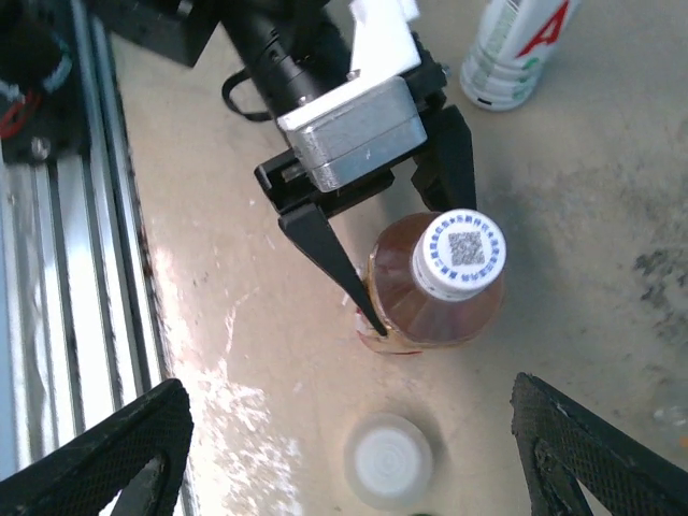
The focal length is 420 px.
Stitching this image onto the left end of a panorama, would the white-labelled bottle located at (519, 31) sit nearer the stitch line than the far edge?
yes

Suppose a person claims the white-labelled bottle located at (519, 31) is farther from the lens than the white ribbed cap located at (459, 253). Is that person wrong or right?
right

Between the white-labelled bottle located at (519, 31) and the image centre, which has the larger pixel x-coordinate, the centre or the object?
the object

